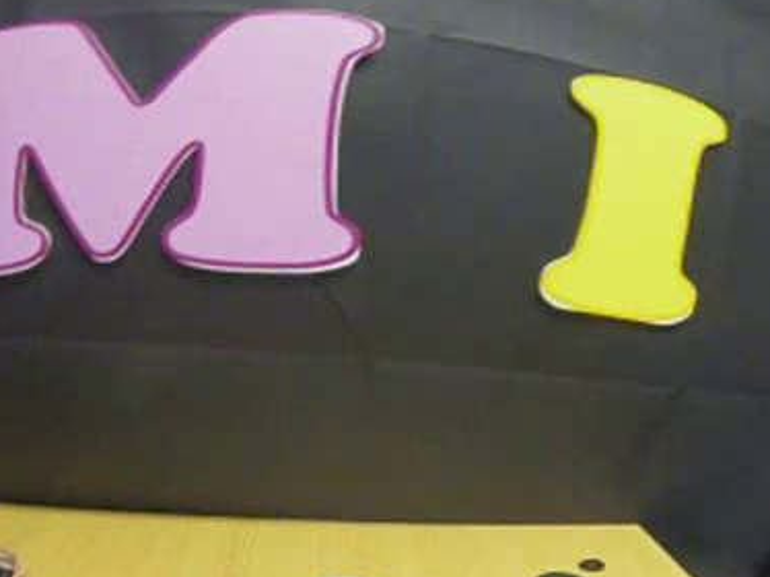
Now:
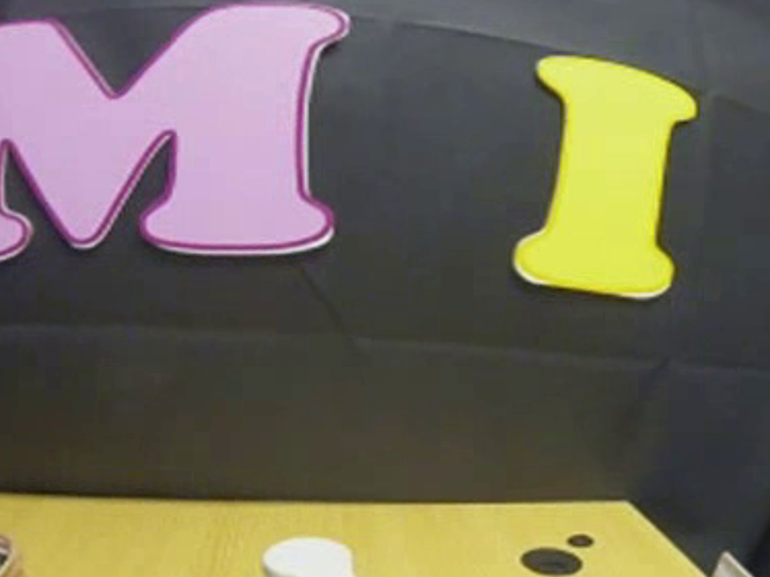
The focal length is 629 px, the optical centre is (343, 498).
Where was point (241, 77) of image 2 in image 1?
[272, 88]
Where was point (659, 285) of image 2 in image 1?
[682, 311]
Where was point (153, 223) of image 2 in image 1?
[176, 238]
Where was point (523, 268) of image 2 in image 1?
[548, 292]
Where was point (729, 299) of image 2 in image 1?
[750, 327]
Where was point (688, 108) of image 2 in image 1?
[719, 131]
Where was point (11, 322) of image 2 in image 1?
[25, 333]
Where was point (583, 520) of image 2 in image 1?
[594, 543]
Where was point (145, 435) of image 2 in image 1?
[159, 450]
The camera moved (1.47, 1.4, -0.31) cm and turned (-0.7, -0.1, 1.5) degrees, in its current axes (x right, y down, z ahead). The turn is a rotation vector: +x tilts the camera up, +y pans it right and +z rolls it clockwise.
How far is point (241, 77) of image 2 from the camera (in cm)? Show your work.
In image 1: (272, 88)
Lens distortion: too large to triangulate
Estimated depth: about 35.5 cm
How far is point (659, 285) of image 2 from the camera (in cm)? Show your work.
In image 1: (682, 311)
Lens distortion: too large to triangulate
Estimated depth: about 49.2 cm
